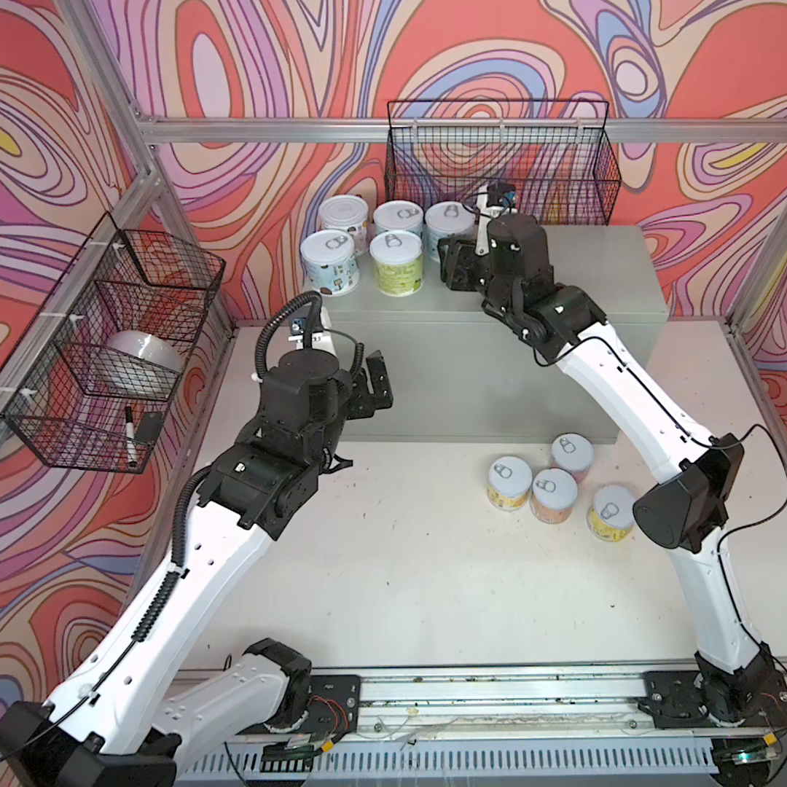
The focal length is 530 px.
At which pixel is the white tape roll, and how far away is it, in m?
(135, 361), 0.707 m
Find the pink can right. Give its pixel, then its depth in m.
(570, 451), 0.953 m
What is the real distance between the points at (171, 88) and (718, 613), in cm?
109.9
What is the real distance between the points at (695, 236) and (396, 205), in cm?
67.2
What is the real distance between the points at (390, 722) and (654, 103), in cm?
106.0
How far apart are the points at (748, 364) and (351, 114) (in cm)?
100.4
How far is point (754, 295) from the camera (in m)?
1.211
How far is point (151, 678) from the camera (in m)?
0.398
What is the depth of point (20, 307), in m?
0.682
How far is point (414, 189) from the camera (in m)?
1.038
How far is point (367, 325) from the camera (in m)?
0.801
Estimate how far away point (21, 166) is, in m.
0.684
